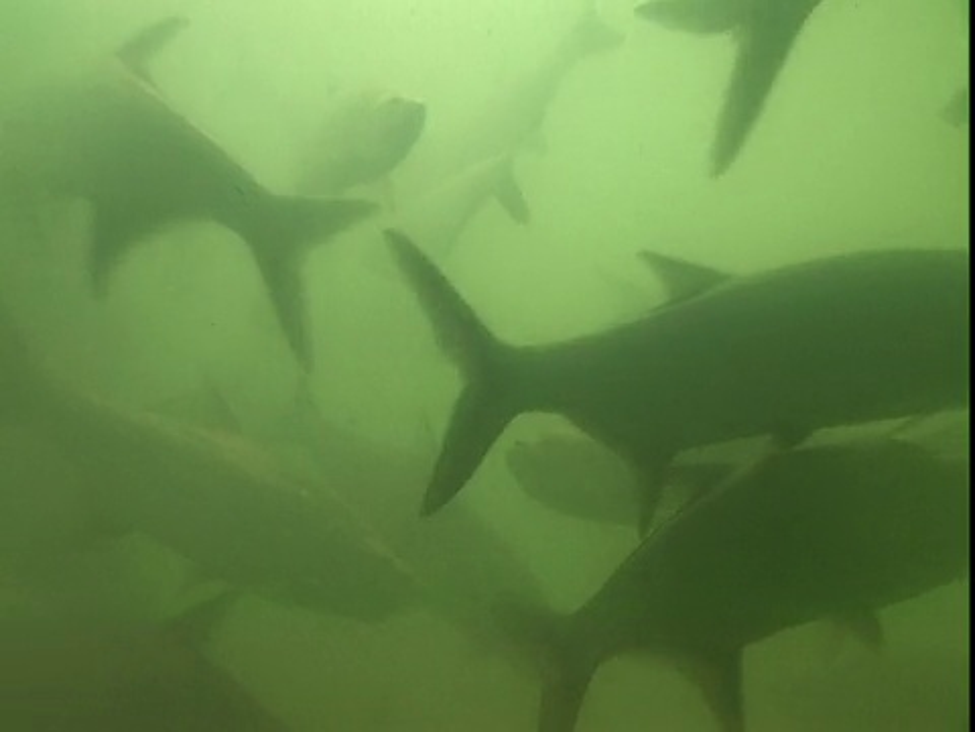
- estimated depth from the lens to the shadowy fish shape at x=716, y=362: 4.30 metres.
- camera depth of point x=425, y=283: 4.32 metres.
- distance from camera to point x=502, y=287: 4.33 metres.
